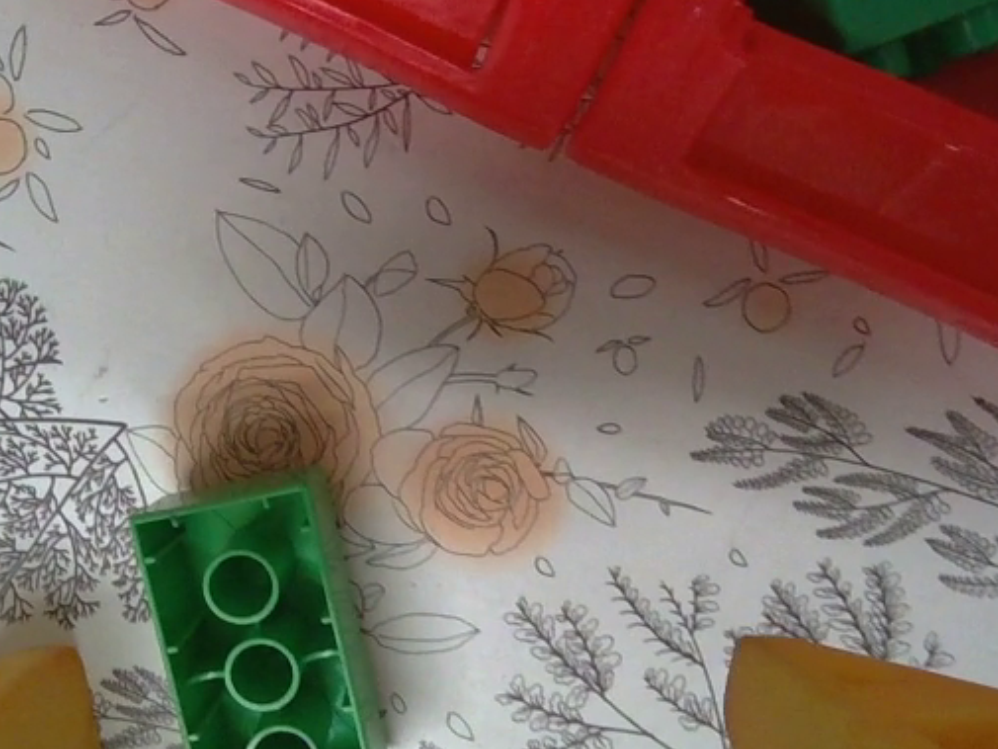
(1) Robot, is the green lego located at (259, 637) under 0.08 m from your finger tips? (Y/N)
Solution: Y.
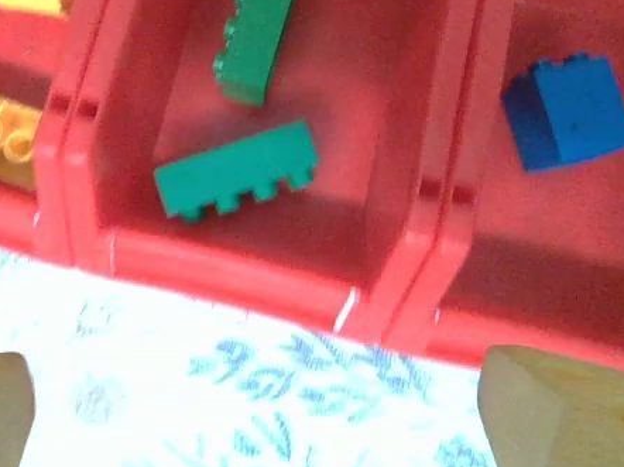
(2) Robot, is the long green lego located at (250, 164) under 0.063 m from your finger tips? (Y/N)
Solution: N.
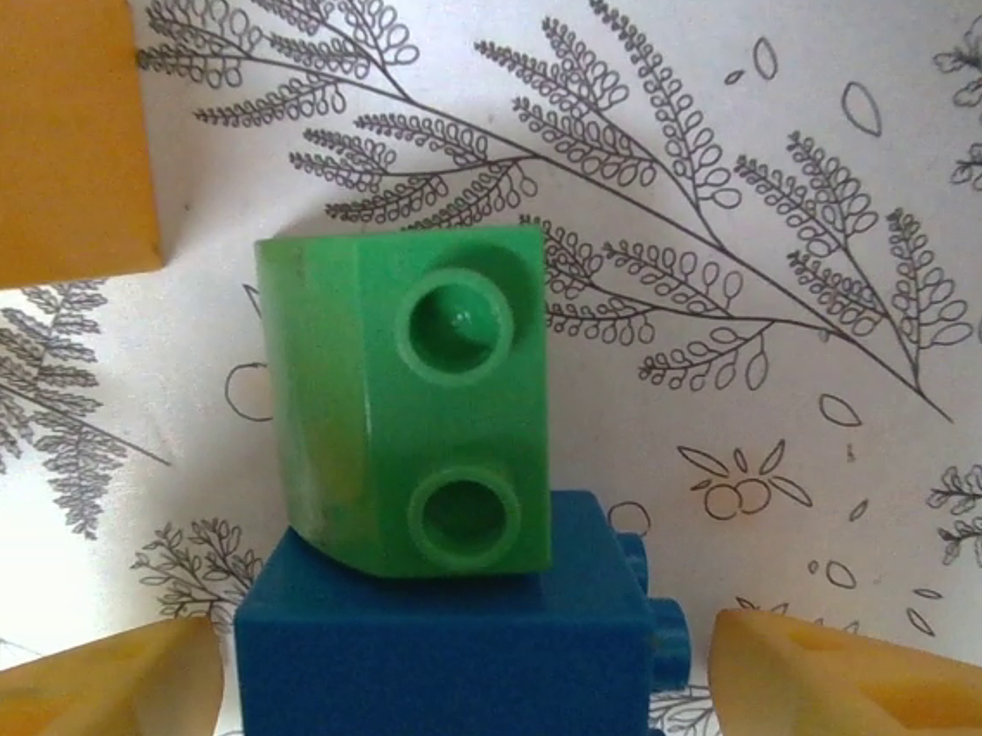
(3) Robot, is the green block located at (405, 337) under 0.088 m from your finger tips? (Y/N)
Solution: Y.
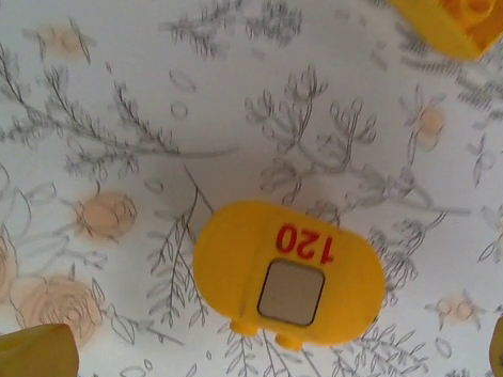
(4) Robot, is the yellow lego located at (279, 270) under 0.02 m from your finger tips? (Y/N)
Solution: N.
